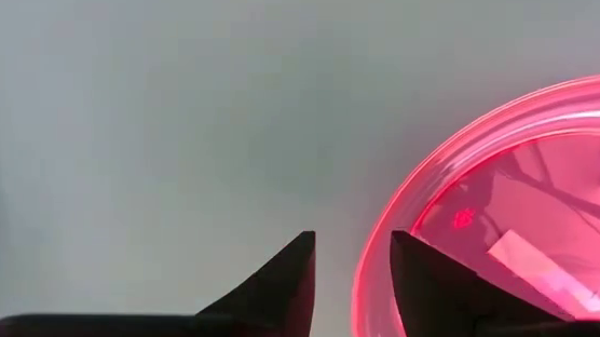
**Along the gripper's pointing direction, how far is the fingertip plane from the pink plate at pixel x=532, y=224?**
11 millimetres

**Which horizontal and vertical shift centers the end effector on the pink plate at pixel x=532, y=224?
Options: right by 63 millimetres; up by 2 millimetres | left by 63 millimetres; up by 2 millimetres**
right by 63 millimetres; up by 2 millimetres

